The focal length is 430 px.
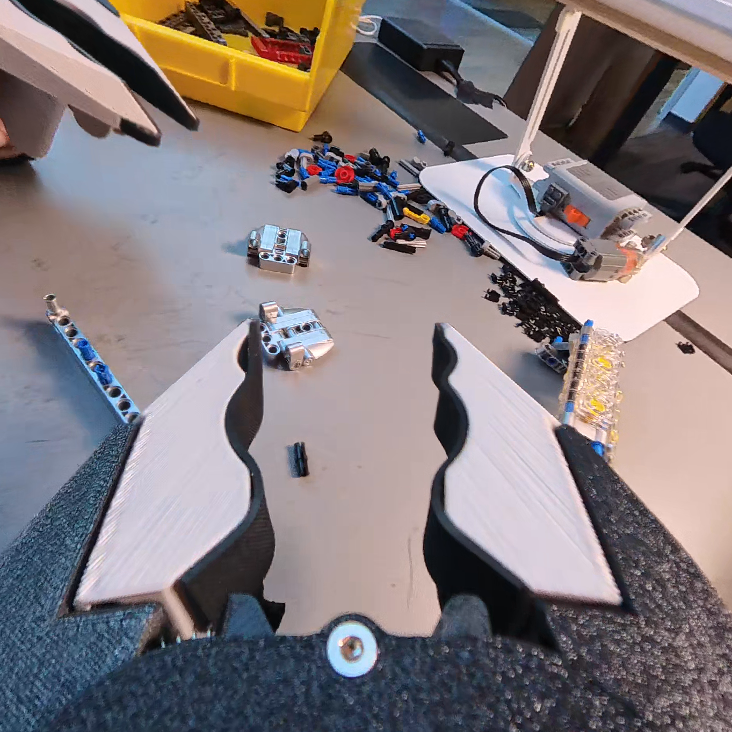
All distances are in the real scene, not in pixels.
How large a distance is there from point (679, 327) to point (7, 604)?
41.3cm

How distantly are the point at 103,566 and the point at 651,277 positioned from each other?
43.1 centimetres

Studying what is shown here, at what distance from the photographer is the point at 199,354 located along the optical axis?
22.3 cm

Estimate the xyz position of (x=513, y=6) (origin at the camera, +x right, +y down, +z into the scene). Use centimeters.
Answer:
(141.9, -350.5, 435.6)

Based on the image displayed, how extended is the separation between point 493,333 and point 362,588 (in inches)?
7.13

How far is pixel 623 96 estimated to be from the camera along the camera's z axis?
7.065 feet

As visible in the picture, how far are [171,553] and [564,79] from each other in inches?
108.03

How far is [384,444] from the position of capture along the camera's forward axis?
0.22m

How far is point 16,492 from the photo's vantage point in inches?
6.38

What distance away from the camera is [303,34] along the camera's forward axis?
20.71 inches

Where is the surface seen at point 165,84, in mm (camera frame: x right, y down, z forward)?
(-95, -131, 202)

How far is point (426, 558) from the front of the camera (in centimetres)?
8.1

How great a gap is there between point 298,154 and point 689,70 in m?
3.96

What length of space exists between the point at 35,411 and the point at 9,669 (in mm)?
167

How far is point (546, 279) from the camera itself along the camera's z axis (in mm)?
333

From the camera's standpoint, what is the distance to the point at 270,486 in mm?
189

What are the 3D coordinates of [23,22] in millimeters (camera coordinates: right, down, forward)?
(-138, -137, 171)

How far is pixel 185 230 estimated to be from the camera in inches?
10.92
